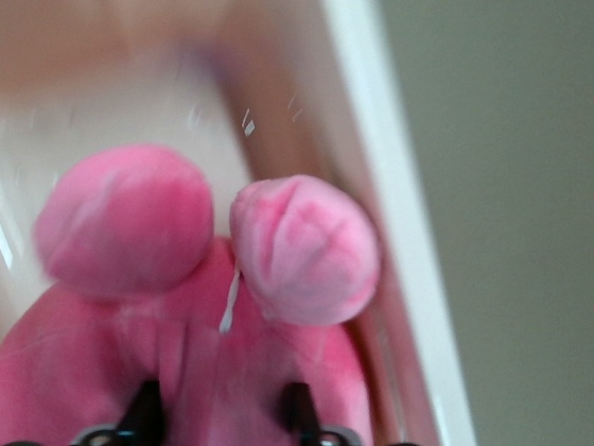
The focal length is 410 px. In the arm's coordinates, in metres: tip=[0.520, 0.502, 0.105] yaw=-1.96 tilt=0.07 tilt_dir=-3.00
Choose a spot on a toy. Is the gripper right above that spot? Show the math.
Toy: at (227, 321)
Spot straight below the gripper: (230, 406)
Gap right in the picture ≈ 0.000 m
Gap up in the picture ≈ 0.038 m
Picture right, in the arm's axes = (cos(yaw), sin(yaw)) = (cos(-1.96), sin(-1.96)) = (-0.379, -0.925)
Picture up, in the arm's axes = (-sin(yaw), cos(yaw)) = (0.925, -0.379)
Move = gap right × picture right + gap up × picture up = 0.000 × (-0.379, -0.925) + 0.038 × (0.925, -0.379) = (0.035, -0.014) m
New position = tip + move = (0.520, 0.502) + (0.035, -0.014) = (0.555, 0.488) m
Length of the move = √(0.035² + (-0.014)²) = 0.038 m
Lined up (within 0.02 m)? 0.038 ≥ 0.02, so no
